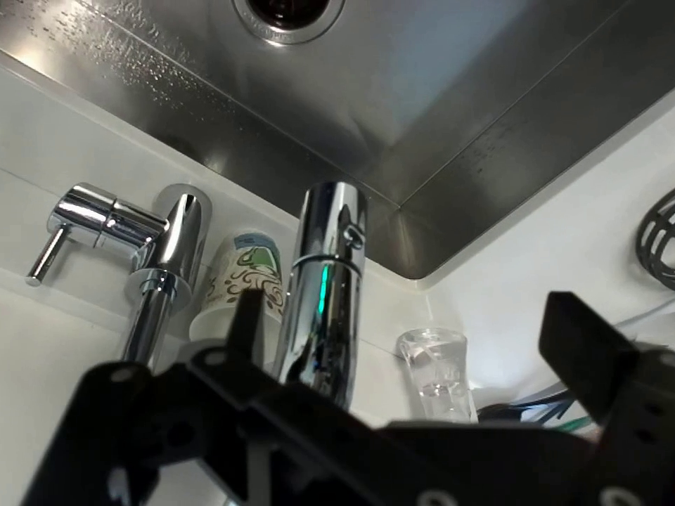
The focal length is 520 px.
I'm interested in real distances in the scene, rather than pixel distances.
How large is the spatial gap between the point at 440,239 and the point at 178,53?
0.379 meters

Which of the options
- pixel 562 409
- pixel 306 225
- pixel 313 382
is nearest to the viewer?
pixel 313 382

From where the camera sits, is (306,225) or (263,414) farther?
(306,225)

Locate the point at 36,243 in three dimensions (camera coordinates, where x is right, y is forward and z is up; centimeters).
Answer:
(-26.0, 43.1, 0.8)

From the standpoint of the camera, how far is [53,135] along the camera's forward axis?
431mm

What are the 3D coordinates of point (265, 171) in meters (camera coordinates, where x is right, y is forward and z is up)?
(-0.087, 0.616, 0.099)

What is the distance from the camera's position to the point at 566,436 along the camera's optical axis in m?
0.097

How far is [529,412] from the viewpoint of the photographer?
0.761 meters

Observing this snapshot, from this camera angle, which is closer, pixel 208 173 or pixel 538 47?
pixel 208 173

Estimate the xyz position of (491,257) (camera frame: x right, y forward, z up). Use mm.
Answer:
(171, 591, -5)

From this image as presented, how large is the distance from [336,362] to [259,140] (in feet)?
1.595

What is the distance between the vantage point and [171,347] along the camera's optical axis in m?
0.468

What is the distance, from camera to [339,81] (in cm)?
61.5

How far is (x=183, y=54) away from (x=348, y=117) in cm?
20.8

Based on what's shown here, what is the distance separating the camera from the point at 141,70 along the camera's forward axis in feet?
1.803

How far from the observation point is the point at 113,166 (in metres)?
0.455

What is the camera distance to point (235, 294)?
43.7cm

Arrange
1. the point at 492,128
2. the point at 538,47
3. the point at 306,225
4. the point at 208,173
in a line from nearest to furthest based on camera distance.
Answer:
the point at 306,225, the point at 208,173, the point at 538,47, the point at 492,128

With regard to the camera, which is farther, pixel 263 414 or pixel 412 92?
pixel 412 92

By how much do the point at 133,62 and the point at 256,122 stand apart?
6.06 inches

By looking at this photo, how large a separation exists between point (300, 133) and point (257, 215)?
197 mm

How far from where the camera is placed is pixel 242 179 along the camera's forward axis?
58.4cm

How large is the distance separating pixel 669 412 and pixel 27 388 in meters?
0.423
